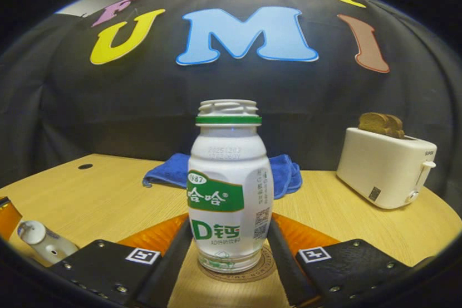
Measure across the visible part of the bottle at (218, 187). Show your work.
Real size ≈ 5.6 cm
Edges: (186, 187), (274, 187)
Apparent size = 274 − 186 = 88 px
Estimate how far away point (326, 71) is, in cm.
36.7
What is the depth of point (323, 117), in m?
0.42
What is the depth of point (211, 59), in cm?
42.2
